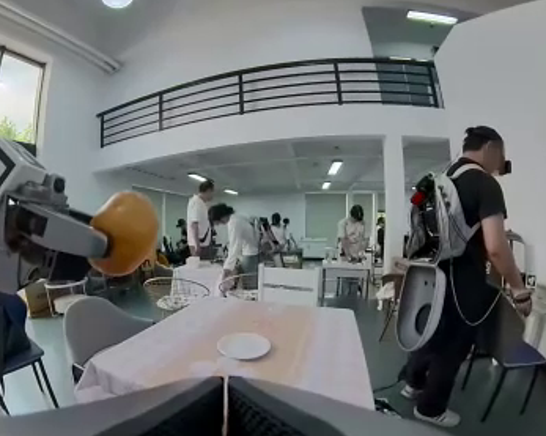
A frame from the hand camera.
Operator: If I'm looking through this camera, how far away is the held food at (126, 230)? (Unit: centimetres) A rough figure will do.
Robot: 19
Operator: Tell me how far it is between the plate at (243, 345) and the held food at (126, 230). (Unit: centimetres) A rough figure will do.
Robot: 56
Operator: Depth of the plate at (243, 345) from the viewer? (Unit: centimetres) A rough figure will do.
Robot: 62
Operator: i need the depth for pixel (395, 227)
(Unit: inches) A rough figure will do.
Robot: 131
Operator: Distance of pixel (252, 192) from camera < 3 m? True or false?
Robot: False
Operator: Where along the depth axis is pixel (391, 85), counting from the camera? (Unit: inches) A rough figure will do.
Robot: 140
